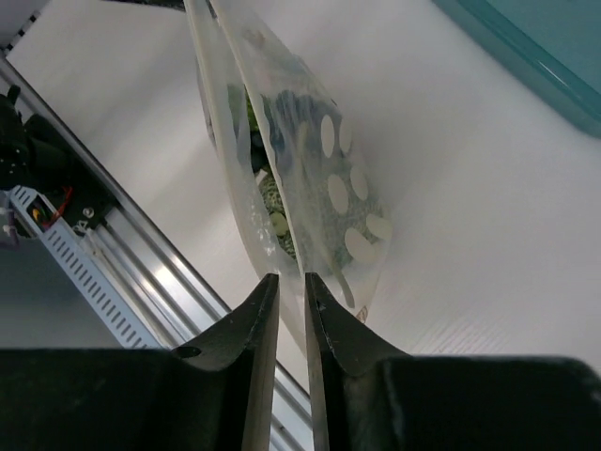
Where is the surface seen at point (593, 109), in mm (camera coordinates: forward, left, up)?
(294, -237, 96)

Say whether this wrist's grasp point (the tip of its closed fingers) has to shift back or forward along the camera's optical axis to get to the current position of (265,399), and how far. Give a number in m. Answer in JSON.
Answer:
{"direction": "back", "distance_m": 0.061}

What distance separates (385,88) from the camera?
0.415 metres

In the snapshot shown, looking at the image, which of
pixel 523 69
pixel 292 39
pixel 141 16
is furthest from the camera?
pixel 141 16

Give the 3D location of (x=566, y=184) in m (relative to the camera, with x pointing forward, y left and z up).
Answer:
(0.359, -0.263, 0.043)

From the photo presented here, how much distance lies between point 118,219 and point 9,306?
201 millimetres

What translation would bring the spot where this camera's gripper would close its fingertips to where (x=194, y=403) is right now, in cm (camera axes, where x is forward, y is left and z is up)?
(-10.9, 0.8, 0.1)

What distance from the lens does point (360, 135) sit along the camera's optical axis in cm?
41.4

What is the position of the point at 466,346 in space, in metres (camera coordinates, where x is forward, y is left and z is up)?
(0.362, -0.164, -0.116)

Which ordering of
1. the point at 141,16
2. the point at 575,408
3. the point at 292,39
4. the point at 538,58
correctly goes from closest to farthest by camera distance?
the point at 575,408 → the point at 538,58 → the point at 292,39 → the point at 141,16

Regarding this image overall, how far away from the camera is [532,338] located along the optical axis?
0.349 m

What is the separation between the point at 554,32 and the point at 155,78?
1.554 ft

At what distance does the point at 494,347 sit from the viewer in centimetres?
35.5

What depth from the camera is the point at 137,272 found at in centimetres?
45.8

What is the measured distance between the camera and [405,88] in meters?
0.409

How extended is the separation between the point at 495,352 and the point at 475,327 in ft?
0.095

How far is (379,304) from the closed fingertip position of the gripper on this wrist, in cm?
26.0

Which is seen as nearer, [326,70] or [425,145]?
[425,145]

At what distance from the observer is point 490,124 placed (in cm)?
38.3

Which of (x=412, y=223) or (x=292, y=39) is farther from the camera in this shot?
(x=292, y=39)

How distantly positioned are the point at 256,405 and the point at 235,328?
0.072ft

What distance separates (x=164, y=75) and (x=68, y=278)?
11.74 inches

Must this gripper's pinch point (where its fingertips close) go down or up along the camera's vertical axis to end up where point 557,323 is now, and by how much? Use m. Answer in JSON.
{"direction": "down", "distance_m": 0.070}

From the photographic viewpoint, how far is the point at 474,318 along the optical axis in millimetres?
363

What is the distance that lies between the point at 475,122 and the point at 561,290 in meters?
0.187

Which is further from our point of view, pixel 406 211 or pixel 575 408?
pixel 406 211

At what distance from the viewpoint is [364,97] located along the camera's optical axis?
419 mm
